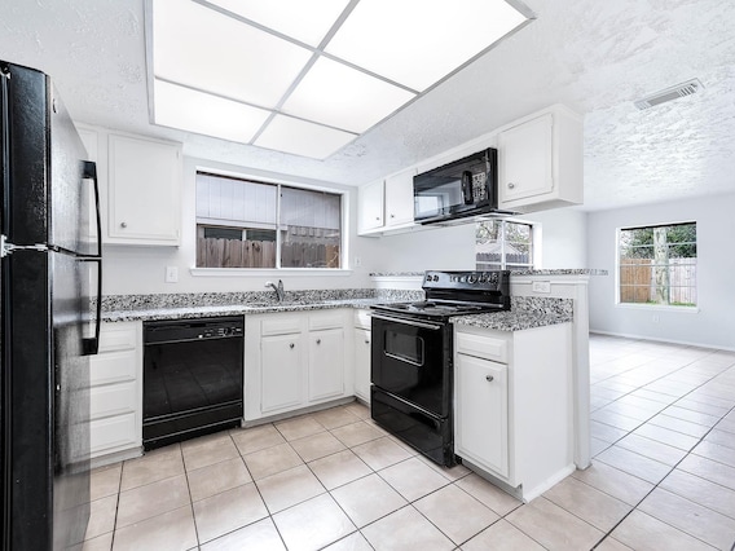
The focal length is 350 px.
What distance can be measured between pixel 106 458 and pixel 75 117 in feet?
7.22

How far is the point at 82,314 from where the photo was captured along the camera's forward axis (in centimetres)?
135

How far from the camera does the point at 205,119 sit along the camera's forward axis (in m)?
2.29

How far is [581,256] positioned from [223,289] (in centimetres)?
641

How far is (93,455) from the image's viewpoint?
7.05 ft

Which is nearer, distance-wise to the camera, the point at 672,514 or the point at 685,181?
the point at 672,514

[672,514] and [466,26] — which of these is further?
[672,514]

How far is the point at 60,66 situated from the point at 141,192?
0.93 metres

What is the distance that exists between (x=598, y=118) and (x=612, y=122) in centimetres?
18

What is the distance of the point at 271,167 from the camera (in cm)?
336

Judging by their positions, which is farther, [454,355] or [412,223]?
[412,223]

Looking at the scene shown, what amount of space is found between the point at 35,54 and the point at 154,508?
2289 millimetres

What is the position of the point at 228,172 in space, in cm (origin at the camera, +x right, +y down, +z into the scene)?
(-130, -96, 328)

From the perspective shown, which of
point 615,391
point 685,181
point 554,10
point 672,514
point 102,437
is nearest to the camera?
point 554,10

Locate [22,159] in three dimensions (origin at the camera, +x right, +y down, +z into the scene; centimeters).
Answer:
(-80, -27, 81)

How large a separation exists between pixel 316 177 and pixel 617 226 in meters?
5.70

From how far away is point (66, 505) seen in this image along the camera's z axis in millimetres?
1044

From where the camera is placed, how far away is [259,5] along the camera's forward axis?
1334 millimetres

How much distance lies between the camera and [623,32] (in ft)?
5.16

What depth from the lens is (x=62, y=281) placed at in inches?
38.8

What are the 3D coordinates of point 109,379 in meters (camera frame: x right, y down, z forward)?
(-1.61, 0.65, 2.20)

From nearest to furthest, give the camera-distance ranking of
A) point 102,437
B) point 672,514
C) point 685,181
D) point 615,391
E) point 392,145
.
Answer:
point 672,514, point 102,437, point 392,145, point 615,391, point 685,181

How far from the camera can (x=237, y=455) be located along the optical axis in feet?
7.53
